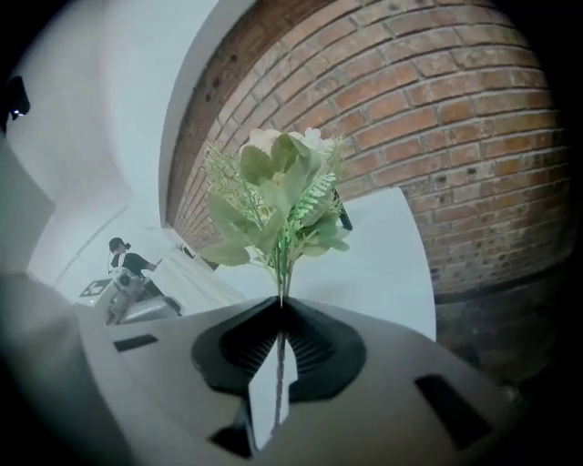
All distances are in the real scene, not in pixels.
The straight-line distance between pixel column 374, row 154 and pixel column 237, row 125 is 47.5 centimeters.
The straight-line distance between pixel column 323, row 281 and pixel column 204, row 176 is 81.0 centimeters.
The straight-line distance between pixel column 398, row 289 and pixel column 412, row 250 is 7.9 centimeters.
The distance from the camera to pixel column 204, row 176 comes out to 69.1 centimeters.
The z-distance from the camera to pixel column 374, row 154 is 31.2 centimeters.
